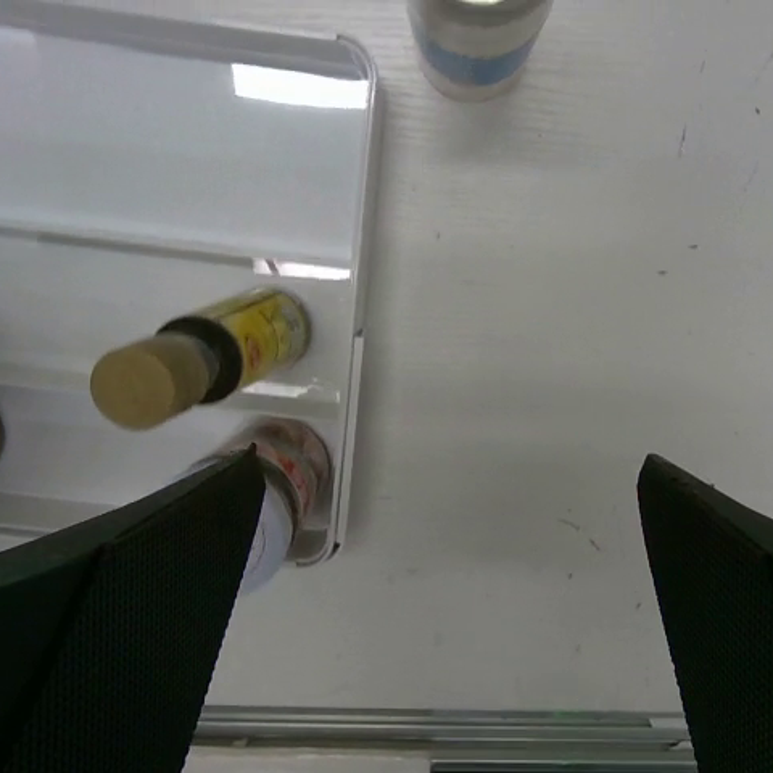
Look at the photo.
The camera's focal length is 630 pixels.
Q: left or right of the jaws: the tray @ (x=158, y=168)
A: left
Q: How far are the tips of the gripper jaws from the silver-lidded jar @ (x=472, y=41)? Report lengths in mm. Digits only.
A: 161
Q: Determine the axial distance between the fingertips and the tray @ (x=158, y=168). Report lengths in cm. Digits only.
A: 22
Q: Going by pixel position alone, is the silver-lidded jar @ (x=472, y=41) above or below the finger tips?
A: above
